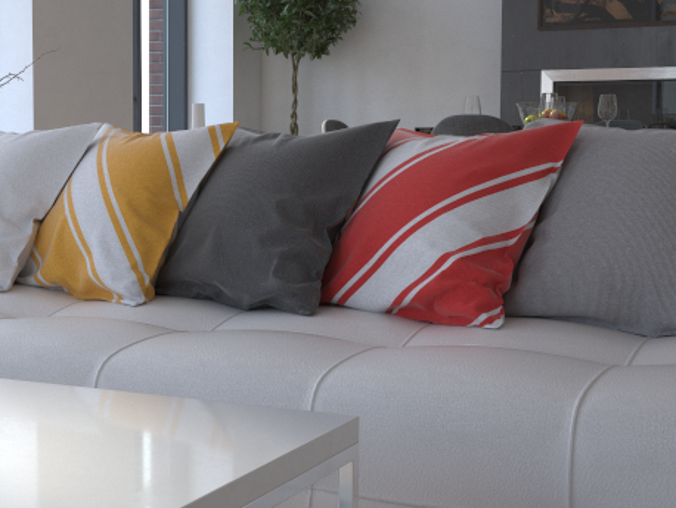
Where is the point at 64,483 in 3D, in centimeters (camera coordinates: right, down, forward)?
(-28, 23, 132)

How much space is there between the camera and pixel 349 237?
280 cm

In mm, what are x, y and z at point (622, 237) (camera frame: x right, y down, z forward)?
(537, -33, 2588)

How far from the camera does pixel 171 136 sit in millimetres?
3024

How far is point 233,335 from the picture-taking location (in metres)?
2.41

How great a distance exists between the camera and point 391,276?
2.69m

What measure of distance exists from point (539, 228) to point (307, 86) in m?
6.38

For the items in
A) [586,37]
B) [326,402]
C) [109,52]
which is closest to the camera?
[326,402]

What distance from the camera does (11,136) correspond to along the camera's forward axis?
322 centimetres

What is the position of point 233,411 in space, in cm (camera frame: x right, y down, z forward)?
(-13, 20, 169)

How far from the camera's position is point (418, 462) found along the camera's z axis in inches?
80.5

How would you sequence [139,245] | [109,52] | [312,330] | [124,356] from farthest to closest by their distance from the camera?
[109,52]
[139,245]
[312,330]
[124,356]

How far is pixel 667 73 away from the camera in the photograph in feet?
25.5

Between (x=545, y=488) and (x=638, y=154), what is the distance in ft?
3.00

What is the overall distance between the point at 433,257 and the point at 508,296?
18cm

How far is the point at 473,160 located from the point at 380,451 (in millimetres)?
841

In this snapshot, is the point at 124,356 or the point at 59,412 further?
the point at 124,356

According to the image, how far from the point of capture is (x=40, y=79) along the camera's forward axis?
660cm

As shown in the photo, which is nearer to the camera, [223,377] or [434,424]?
[434,424]

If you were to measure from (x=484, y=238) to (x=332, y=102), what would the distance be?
634 centimetres

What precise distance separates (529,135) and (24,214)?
1.20 m

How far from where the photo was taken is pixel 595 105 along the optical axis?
795 centimetres

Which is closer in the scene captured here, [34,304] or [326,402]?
[326,402]
